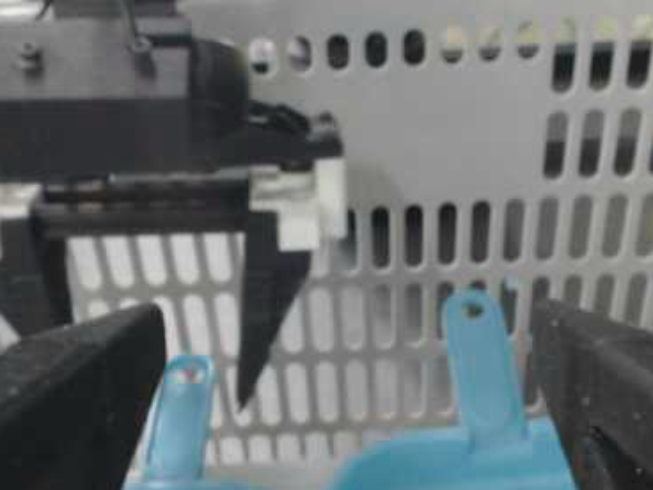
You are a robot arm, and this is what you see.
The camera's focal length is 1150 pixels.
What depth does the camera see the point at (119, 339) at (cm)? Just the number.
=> 13.5
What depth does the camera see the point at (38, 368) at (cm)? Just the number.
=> 11.7
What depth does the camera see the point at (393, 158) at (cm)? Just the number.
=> 42.9
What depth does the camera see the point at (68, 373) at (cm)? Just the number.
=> 11.8
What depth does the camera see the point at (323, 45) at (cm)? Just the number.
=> 40.3
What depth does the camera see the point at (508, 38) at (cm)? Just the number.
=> 40.5
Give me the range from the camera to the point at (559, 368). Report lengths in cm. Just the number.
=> 14.3
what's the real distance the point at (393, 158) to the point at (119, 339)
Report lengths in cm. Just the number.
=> 30.2
